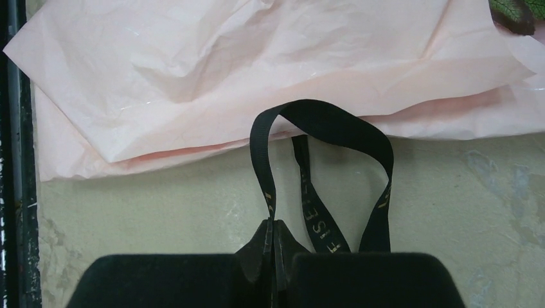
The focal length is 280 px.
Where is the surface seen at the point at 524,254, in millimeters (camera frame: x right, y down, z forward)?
(150, 59, 167)

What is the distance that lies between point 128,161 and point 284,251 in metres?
0.156

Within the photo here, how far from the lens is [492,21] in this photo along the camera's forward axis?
0.151 metres

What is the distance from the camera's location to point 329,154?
0.200m

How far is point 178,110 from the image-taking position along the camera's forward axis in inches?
7.42

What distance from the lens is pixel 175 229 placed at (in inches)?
8.91

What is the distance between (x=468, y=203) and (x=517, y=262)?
0.142 ft

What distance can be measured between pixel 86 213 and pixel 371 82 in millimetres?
262

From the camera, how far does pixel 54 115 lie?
0.709 ft

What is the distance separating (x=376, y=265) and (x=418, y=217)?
17.3 centimetres

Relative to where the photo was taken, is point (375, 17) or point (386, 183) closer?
point (375, 17)

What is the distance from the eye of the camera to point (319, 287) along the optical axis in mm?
32

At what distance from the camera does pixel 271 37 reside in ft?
0.554

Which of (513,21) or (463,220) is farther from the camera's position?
(463,220)

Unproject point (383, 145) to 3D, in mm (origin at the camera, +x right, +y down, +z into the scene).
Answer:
(65, -7, 171)

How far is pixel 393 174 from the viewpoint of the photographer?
0.188 m

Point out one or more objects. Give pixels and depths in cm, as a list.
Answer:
- ribbon [321, 122]: 16.3 cm

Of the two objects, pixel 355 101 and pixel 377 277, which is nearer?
pixel 377 277
